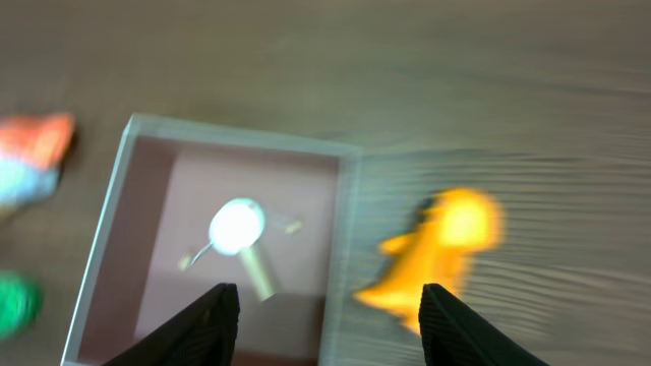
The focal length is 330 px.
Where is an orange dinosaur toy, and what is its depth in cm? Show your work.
Location: (458, 232)
Edge pixels: (388, 311), (478, 192)
Span in pixels = sqrt((478 - 388)**2 + (311 - 192)**2) = 149 px
Physical span ~ 13.3 cm
Depth = focal length * physical span / span in pixels = 330 * 13.3 / 149 = 29.5 cm
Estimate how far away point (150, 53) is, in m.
0.391
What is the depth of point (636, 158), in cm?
35.4
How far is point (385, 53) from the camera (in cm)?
38.6
